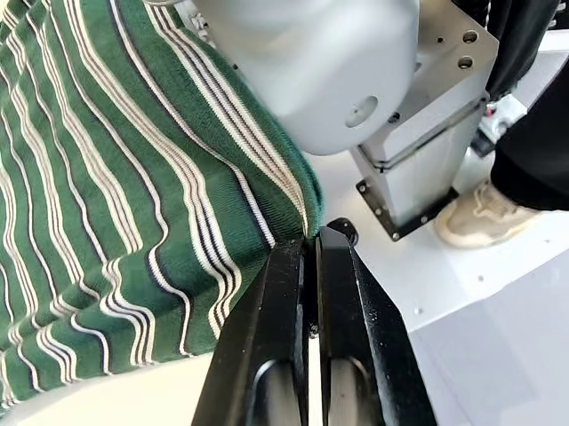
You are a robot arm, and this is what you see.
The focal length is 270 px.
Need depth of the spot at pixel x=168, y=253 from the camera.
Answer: It's roughly 12.4 cm from the lens.
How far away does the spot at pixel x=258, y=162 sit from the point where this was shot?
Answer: Close to 10.5 cm.
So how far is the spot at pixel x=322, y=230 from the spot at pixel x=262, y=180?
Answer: About 3.4 cm, straight-line.
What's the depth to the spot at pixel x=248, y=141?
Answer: 10.4 cm or so.
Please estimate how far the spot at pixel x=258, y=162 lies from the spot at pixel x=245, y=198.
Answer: Roughly 1.5 cm in a straight line.
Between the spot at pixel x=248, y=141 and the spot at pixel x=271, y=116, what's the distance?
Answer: It's about 1.3 cm.
